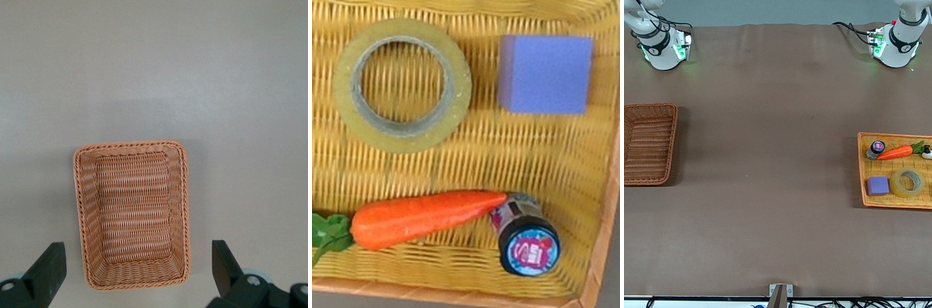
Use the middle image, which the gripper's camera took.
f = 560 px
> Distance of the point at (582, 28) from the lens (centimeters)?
49.0
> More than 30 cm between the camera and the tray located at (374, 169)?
Yes.
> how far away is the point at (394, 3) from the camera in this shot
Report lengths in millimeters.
475
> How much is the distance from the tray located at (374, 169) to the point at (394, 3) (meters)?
0.150
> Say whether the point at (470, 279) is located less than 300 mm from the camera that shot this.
No.
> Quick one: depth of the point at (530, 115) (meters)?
0.515
